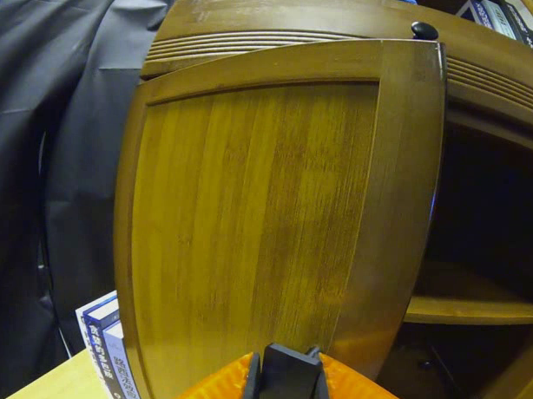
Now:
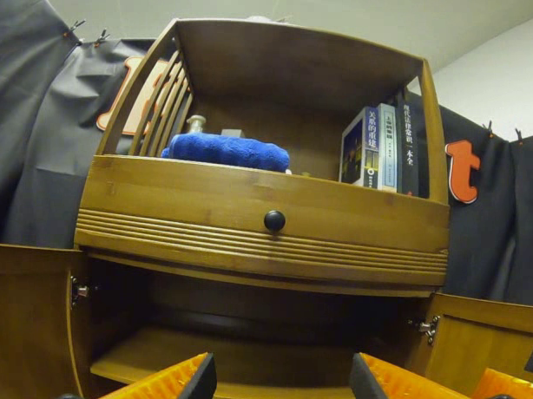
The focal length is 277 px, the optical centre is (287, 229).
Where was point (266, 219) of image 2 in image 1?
[412, 29]
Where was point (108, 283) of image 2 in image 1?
hidden
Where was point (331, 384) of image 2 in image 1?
[470, 299]
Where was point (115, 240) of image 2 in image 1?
[199, 60]
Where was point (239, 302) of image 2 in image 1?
hidden
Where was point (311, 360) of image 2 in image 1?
[432, 273]
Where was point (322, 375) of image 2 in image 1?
[454, 288]
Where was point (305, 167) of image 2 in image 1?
hidden
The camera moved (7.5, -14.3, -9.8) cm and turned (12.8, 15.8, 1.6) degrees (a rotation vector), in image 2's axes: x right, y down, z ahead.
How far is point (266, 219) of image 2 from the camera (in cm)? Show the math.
In image 1: (412, 29)
Lens distortion: too large to triangulate
Depth by eye ~ 32.5 cm
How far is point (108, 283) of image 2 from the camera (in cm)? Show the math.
In image 1: hidden, so can't triangulate
Depth by eye ~ 41.5 cm
